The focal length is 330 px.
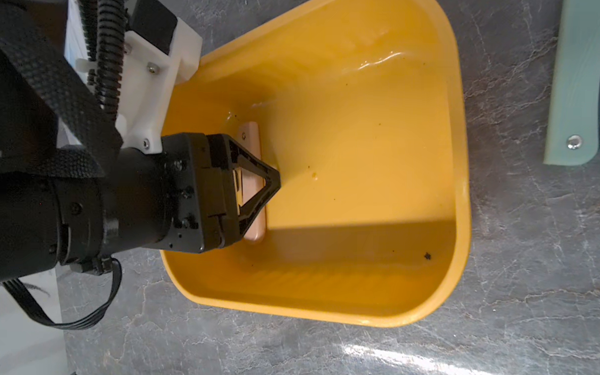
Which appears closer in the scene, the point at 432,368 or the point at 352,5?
the point at 352,5

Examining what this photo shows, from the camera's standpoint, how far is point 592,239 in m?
0.17

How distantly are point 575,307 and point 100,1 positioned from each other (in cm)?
27.9

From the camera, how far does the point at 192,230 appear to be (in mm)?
202

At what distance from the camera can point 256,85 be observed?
0.28m

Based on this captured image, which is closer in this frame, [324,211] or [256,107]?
[324,211]

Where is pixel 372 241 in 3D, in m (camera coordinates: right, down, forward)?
(0.053, 0.037, 0.236)

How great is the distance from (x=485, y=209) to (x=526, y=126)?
0.156 ft

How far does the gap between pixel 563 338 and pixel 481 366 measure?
4.9 cm

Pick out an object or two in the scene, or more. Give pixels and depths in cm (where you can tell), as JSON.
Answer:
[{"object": "pale pink folded fruit knife", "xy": [255, 234]}, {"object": "yellow-orange storage box", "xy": [460, 139], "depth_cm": 14.4}]

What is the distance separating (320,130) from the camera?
0.26 metres

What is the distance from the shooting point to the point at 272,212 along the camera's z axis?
29.3 cm

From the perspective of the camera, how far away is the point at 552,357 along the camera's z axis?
175mm

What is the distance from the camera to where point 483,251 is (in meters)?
0.20

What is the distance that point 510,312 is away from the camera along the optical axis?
18.8 centimetres

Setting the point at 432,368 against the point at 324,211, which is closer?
the point at 432,368

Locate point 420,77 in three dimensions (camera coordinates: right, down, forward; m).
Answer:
(0.077, -0.064, 0.216)

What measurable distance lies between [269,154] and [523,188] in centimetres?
18.8
